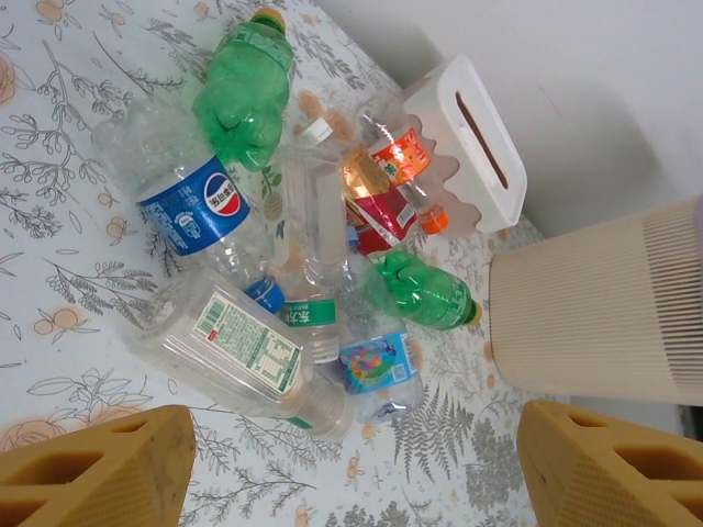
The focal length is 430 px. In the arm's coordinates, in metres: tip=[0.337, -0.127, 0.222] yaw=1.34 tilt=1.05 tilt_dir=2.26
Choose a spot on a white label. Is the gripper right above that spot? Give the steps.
White label: at (267, 354)
Where the gripper would land: (77, 415)
Offset right in the image ≈ 0.083 m
Offset up in the image ≈ 0.034 m
Image right, in the arm's axes = (cos(yaw), sin(yaw)) = (cos(1.34), sin(1.34)) = (0.229, 0.973)
Image up, in the arm's axes = (-sin(yaw), cos(yaw)) = (-0.973, 0.229)
Move = offset right · image right + offset up · image up = 0.083 · (0.229, 0.973) + 0.034 · (-0.973, 0.229) = (-0.014, 0.089) m
Target = tip + move = (0.337, -0.127) + (-0.014, 0.089) = (0.323, -0.038) m
Distance to move = √((-0.014)² + 0.089²) = 0.090 m
Lined up (within 0.02 m)? 0.090 ≥ 0.02, so no
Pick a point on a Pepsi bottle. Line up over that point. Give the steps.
Pepsi bottle: at (155, 148)
Where the gripper would land: (77, 415)
Offset right in the image ≈ 0.001 m
Offset up in the image ≈ 0.140 m
Image right, in the arm's axes = (cos(yaw), sin(yaw)) = (cos(1.34), sin(1.34)) = (0.229, 0.973)
Image up, in the arm's axes = (-sin(yaw), cos(yaw)) = (-0.973, 0.229)
Move = offset right · image right + offset up · image up = 0.001 · (0.229, 0.973) + 0.140 · (-0.973, 0.229) = (-0.136, 0.033) m
Target = tip + move = (0.337, -0.127) + (-0.136, 0.033) = (0.201, -0.094) m
Distance to move = √((-0.136)² + 0.033²) = 0.140 m
Lined up to begin with (within 0.02 m)? 0.140 ≥ 0.02, so no
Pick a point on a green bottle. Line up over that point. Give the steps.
Green bottle: at (431, 296)
Where the gripper would land: (77, 415)
Offset right in the image ≈ 0.269 m
Offset up in the image ≈ 0.100 m
Image right, in the arm's axes = (cos(yaw), sin(yaw)) = (cos(1.34), sin(1.34)) = (0.229, 0.973)
Image up, in the arm's axes = (-sin(yaw), cos(yaw)) = (-0.973, 0.229)
Move = offset right · image right + offset up · image up = 0.269 · (0.229, 0.973) + 0.100 · (-0.973, 0.229) = (-0.036, 0.285) m
Target = tip + move = (0.337, -0.127) + (-0.036, 0.285) = (0.301, 0.158) m
Distance to move = √((-0.036)² + 0.285²) = 0.287 m
Lined up to begin with (within 0.02 m)? 0.287 ≥ 0.02, so no
